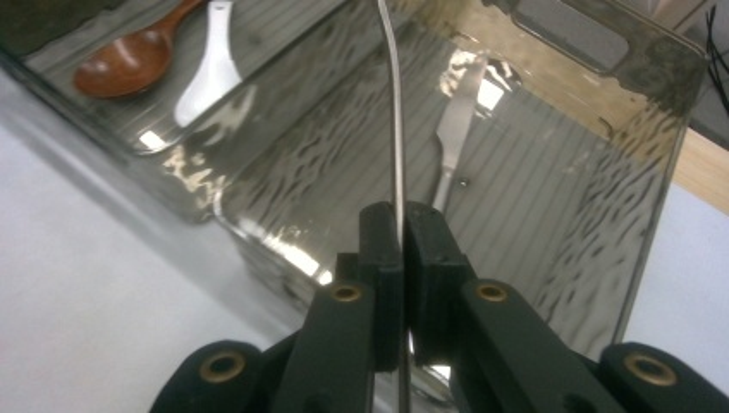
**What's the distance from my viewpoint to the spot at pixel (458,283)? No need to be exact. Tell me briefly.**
That's 8 cm.

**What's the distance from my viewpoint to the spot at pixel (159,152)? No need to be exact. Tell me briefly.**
That's 14 cm.

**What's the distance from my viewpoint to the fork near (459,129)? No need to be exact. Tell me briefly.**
That's 26 cm.

